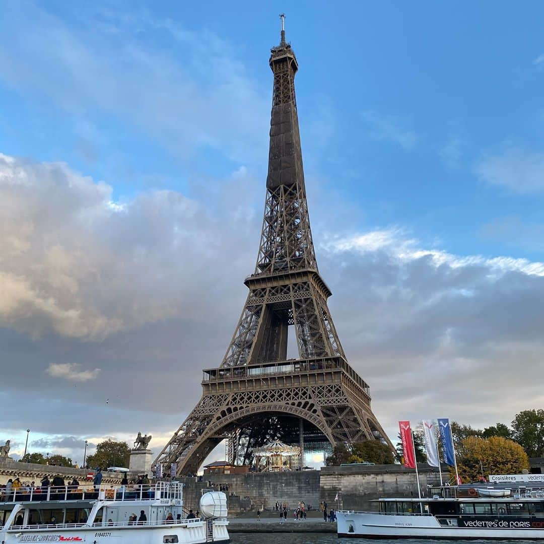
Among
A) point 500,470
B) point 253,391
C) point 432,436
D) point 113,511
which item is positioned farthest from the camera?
point 253,391

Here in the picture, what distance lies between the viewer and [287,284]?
6719cm

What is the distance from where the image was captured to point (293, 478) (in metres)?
48.6

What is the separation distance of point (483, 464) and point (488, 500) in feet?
50.2

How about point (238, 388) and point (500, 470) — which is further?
point (238, 388)

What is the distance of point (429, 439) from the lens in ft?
124

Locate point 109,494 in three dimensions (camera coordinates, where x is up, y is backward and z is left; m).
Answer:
(-10.11, -24.69, 7.39)

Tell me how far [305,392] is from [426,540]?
2524 centimetres

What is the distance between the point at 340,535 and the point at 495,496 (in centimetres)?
958

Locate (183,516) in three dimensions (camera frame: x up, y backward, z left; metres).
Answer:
(-12.13, -27.03, 4.42)

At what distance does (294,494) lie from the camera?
48281 mm

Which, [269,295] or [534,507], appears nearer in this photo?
[534,507]

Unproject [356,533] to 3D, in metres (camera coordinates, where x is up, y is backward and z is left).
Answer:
(-16.19, -33.66, -5.22)

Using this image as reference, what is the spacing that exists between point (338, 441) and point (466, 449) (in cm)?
1280

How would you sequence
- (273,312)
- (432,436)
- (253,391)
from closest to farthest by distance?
(432,436) → (253,391) → (273,312)

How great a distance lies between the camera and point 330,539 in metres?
32.3

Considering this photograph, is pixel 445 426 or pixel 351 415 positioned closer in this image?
pixel 445 426

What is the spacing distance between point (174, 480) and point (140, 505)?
28.3 meters

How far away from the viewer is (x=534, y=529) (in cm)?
3036

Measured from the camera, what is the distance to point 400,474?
43.5 metres

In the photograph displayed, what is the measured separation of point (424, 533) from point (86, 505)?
64.7 feet

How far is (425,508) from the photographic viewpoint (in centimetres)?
3322

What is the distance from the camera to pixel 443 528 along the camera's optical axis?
3189 centimetres
